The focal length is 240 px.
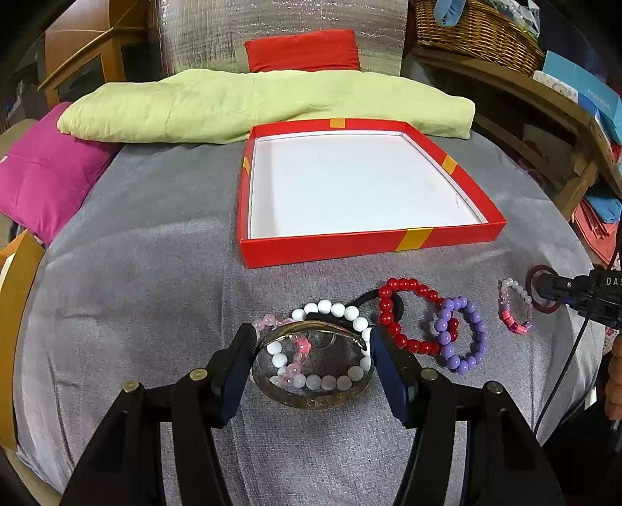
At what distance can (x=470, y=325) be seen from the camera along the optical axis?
15.5cm

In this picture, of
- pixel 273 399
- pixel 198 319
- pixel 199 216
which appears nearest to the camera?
pixel 273 399

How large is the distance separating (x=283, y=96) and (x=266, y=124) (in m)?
0.080

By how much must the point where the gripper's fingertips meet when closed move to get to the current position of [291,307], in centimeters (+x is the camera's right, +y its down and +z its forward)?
(-1.3, -0.6, 3.9)

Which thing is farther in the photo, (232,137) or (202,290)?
(232,137)

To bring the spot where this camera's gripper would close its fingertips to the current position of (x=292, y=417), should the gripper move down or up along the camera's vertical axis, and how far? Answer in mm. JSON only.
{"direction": "down", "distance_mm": 57}

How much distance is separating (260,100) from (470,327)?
43.8 cm

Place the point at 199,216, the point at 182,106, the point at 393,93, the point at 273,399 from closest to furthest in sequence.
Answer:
the point at 273,399 < the point at 199,216 < the point at 182,106 < the point at 393,93

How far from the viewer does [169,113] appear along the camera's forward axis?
0.286 metres

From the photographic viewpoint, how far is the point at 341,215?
22.3 cm

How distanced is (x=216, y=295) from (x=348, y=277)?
104 mm

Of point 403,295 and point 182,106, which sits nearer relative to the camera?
point 403,295

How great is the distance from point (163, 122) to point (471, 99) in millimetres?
1130

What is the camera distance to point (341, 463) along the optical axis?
0.353ft

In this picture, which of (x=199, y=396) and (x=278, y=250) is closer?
(x=199, y=396)

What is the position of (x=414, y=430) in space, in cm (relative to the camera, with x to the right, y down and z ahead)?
(6.6, 10.4, 11.6)

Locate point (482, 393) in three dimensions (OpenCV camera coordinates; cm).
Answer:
(6.2, 4.5, 6.1)

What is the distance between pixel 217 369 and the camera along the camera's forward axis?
7.9cm

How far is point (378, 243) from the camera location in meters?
0.185

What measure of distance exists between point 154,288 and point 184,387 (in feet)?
0.491

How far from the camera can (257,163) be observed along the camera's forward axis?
290 millimetres

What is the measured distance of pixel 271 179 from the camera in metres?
0.263

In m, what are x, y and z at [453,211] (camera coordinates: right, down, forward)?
(0.166, -0.064, 0.235)

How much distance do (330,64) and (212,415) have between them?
95.4 cm

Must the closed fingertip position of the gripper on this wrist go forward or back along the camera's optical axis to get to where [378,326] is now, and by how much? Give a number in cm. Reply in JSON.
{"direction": "back", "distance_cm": 1.9}

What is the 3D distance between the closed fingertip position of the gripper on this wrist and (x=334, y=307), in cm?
3.1

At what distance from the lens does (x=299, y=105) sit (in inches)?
13.59
